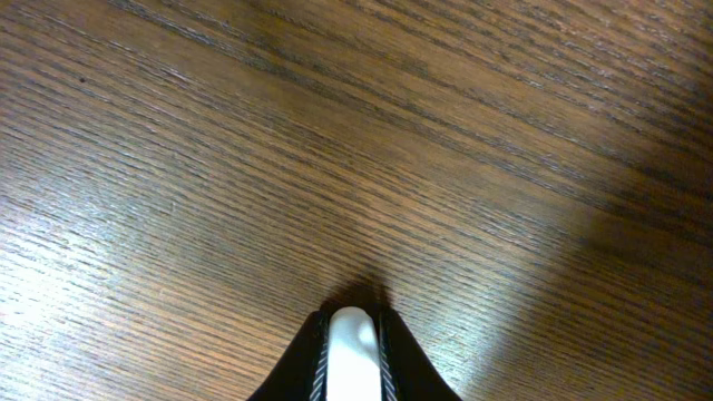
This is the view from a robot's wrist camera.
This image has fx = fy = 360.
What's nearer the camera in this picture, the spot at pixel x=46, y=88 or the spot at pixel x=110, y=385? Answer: spot at pixel x=46, y=88
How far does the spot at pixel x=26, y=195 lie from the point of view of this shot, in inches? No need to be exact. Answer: 3
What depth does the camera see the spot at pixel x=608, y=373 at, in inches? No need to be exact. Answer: 4
